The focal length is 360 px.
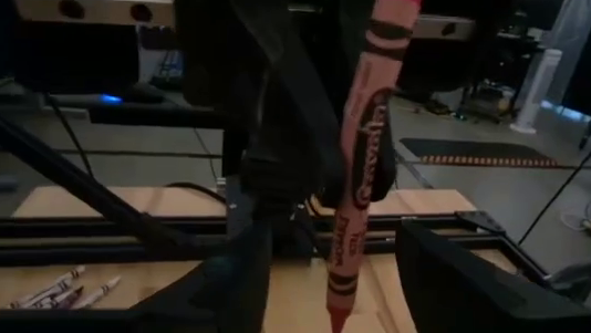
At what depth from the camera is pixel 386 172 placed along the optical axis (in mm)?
93

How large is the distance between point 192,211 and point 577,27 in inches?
211.57

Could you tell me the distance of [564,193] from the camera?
8.691 ft

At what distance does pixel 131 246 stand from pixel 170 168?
2027 mm

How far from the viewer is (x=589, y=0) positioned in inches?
165.34

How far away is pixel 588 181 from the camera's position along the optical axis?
2876 millimetres

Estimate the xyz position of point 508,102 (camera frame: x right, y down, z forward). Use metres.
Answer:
(2.506, -0.754, 4.189)

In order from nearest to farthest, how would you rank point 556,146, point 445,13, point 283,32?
point 283,32 < point 445,13 < point 556,146

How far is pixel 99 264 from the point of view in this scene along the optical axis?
443 millimetres

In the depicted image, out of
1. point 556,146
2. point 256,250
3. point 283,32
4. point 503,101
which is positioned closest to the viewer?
point 256,250

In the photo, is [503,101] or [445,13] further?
[503,101]

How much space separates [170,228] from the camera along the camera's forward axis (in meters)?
0.466

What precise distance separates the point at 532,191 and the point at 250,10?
3.117m

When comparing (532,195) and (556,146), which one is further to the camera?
(556,146)

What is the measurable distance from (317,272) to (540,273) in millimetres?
315

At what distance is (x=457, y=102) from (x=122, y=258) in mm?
4620

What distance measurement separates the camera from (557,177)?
115.23 inches

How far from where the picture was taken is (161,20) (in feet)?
0.400

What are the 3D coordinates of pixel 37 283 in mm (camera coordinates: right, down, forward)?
(-293, 133, 406)

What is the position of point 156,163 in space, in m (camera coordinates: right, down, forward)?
(-0.931, -0.021, 2.428)

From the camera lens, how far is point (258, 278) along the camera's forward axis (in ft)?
0.278

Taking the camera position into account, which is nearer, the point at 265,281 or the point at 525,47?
the point at 265,281

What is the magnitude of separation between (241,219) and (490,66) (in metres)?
4.595
